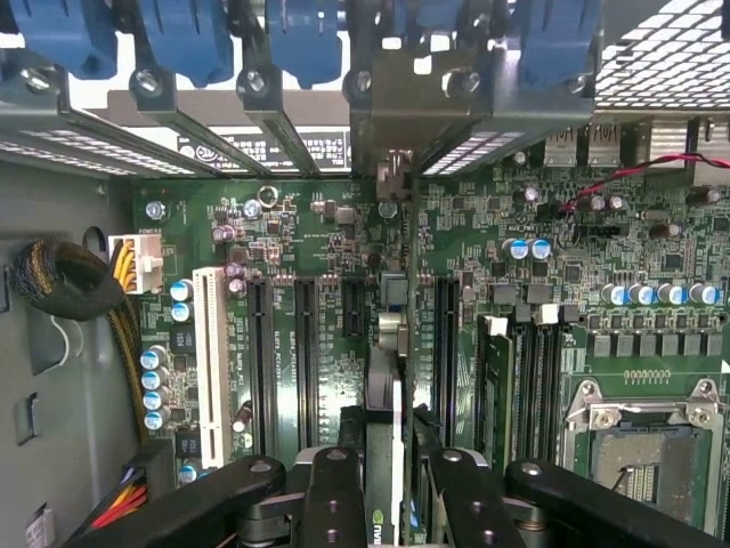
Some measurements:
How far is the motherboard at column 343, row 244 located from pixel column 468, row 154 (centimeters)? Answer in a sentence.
The distance of the motherboard at column 343, row 244 from pixel column 468, row 154 is about 7.9cm.
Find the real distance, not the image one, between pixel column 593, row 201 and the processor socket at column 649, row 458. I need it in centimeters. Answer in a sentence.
In the real scene, pixel column 593, row 201 and the processor socket at column 649, row 458 are separated by 12.5cm, point to point.
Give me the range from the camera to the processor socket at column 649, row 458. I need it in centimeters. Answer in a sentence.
The processor socket at column 649, row 458 sits 20.8cm from the camera.
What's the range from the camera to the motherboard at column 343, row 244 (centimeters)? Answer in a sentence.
The camera sees the motherboard at column 343, row 244 at a depth of 19.7cm.
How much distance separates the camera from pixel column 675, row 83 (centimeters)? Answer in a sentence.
Pixel column 675, row 83 lies at roughly 13.1cm from the camera.
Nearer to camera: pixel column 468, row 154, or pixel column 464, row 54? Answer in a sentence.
Between pixel column 468, row 154 and pixel column 464, row 54, the one closer to the camera is pixel column 464, row 54.
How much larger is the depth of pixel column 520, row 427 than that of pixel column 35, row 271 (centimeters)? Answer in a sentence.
The depth gap between pixel column 35, row 271 and the farther pixel column 520, row 427 is 7.3cm.
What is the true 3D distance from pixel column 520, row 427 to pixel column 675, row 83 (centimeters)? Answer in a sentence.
Going straight from pixel column 520, row 427 to pixel column 675, row 83 covers 14.7cm.
